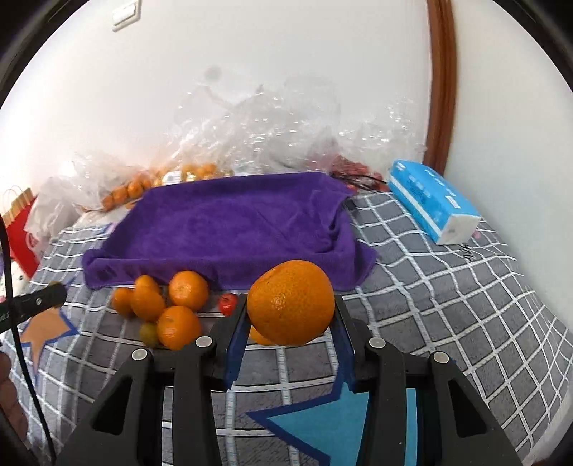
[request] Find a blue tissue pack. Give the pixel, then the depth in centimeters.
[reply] 432,201, 25.3 cm
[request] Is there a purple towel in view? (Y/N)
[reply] Y.
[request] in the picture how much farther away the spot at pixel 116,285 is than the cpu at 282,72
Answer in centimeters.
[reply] Cpu not visible.
